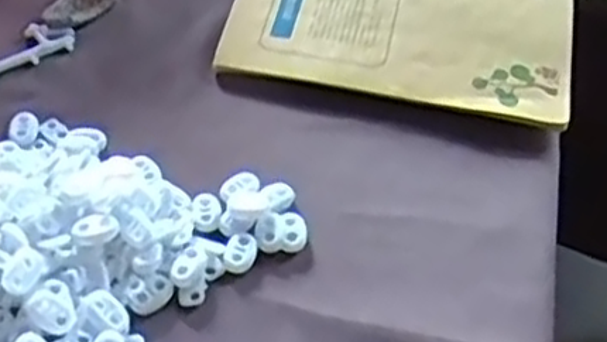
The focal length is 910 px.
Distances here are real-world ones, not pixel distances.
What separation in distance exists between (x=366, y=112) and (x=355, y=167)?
0.039m

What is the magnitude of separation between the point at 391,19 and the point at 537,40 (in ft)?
0.294

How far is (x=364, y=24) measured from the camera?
1.836 ft

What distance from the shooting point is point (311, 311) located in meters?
0.438

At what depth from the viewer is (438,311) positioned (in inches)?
17.44

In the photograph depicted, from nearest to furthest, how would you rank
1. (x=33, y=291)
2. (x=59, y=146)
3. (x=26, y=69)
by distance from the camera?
(x=33, y=291)
(x=59, y=146)
(x=26, y=69)

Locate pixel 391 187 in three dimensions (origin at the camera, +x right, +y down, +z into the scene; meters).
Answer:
(0.048, 0.009, 0.498)

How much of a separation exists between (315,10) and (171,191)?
0.554 ft

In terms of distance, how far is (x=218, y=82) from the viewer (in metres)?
0.544

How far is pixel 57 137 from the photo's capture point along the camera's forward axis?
0.501 metres

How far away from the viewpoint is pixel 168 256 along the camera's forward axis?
44.7 centimetres

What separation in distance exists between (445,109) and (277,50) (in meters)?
0.107

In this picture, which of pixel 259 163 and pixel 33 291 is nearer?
pixel 33 291

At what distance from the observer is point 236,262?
0.452m

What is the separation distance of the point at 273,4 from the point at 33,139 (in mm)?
174

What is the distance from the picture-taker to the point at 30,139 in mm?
498

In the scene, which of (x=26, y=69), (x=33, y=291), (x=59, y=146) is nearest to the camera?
(x=33, y=291)

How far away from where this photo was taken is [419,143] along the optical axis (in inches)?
20.49

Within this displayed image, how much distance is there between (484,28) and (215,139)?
180 mm

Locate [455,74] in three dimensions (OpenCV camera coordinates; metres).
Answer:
(0.090, -0.058, 0.542)

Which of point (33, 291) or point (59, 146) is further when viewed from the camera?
point (59, 146)

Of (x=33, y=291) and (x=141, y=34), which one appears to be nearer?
(x=33, y=291)

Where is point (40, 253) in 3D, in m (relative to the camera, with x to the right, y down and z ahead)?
(-0.124, 0.039, 0.430)
